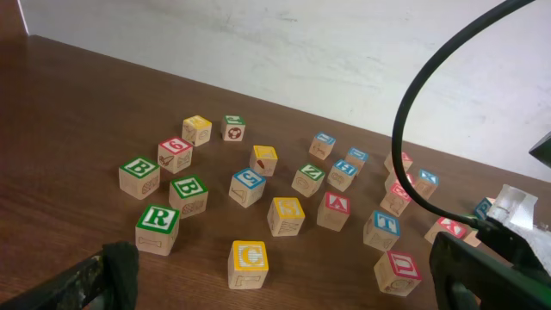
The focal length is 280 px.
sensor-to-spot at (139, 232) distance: 24.0 centimeters
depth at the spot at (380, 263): 29.7 centimeters
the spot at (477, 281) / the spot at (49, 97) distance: 53.1 centimeters
